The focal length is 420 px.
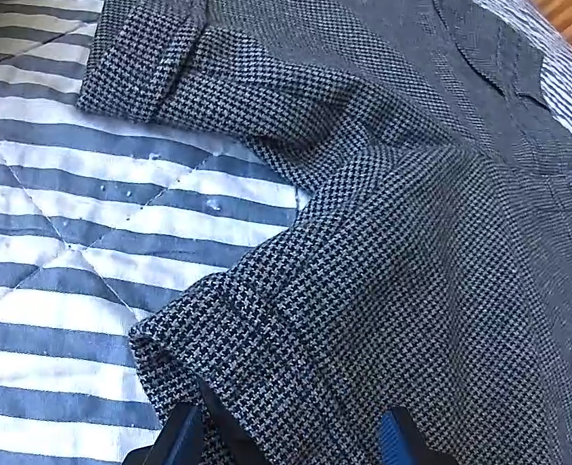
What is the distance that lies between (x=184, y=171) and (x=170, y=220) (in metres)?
0.023

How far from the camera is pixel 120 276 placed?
13.1 centimetres

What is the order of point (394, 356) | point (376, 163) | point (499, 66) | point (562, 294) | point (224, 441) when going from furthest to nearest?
point (499, 66), point (562, 294), point (376, 163), point (394, 356), point (224, 441)

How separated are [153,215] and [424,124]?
0.147 metres

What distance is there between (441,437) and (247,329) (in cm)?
8.8

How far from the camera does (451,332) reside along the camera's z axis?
0.159 meters

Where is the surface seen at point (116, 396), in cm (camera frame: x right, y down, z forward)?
(-5.3, 4.9, 11.4)

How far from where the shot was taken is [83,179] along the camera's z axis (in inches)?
5.43

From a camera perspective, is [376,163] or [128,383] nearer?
[128,383]

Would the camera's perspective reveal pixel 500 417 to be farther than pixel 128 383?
Yes

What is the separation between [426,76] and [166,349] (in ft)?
0.823

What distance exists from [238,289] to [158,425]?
50 mm

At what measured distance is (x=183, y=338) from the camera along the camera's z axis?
0.118m

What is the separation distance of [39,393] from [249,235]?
0.309ft

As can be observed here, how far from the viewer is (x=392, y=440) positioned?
0.096 m

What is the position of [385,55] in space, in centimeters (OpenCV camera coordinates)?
(6.3, -11.6, 24.7)

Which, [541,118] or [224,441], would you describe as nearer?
[224,441]

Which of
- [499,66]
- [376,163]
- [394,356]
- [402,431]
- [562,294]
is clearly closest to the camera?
[402,431]

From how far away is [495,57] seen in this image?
0.365 m

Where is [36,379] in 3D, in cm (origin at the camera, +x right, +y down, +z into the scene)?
(-7.6, 4.2, 10.4)

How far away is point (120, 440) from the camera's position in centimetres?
10.8

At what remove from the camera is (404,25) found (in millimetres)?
302

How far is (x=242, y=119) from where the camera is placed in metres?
0.171
